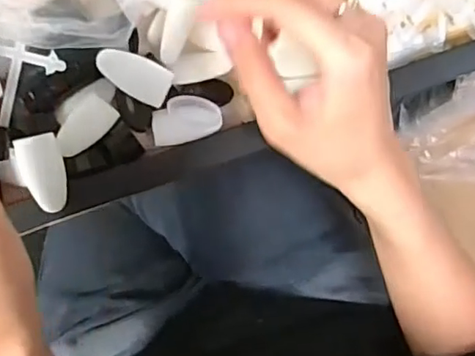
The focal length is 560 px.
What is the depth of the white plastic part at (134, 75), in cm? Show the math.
Edge pixels: (96, 56), (168, 92)
True span: about 4.9 cm
Span in pixels = sqrt((168 - 96)^2 + (92 - 56)^2) = 80 px
Depth = focal length * true span / span in pixels = 560 * 4.9 / 80 = 34.3 cm
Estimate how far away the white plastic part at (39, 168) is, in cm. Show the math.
Edge pixels: (31, 136), (53, 213)
True span: about 4.7 cm
Span in pixels = sqrt((53 - 31)^2 + (213 - 136)^2) = 80 px
Depth = focal length * true span / span in pixels = 560 * 4.7 / 80 = 32.9 cm
